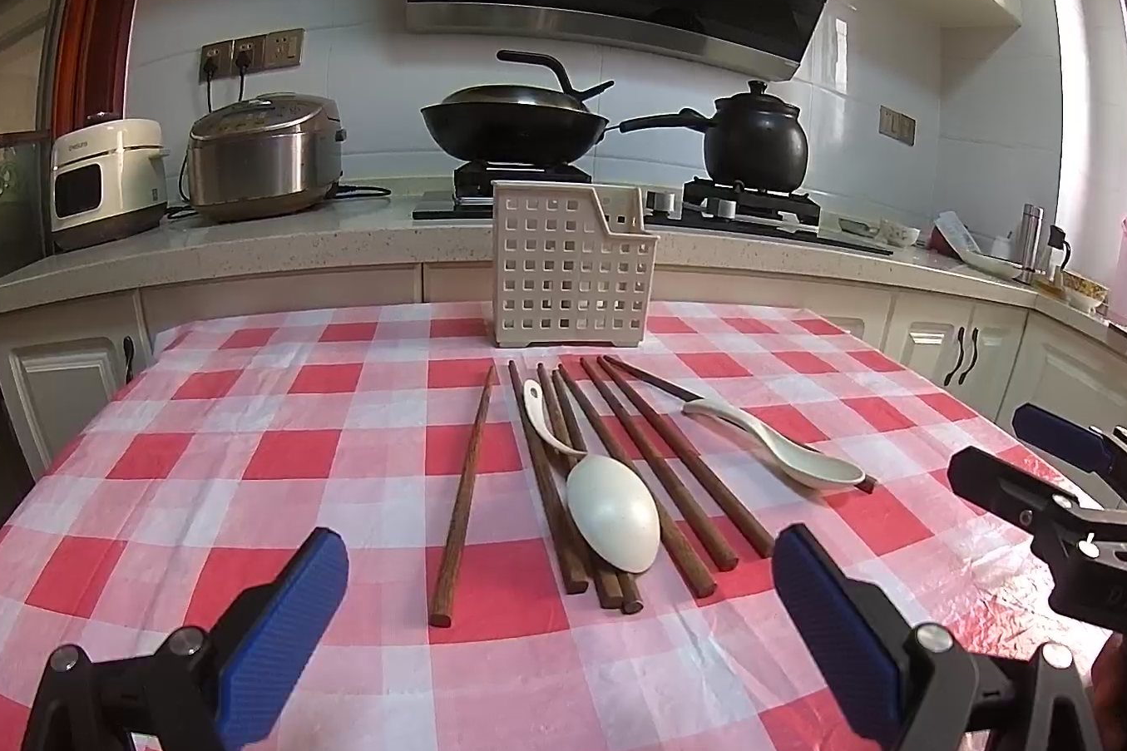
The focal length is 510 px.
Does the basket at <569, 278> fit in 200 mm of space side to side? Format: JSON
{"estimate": true}
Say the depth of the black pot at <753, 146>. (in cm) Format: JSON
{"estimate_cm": 81.6}
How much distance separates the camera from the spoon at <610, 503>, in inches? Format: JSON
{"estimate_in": 8.7}
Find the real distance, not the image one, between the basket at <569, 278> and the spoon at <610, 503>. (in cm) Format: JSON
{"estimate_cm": 27.3}
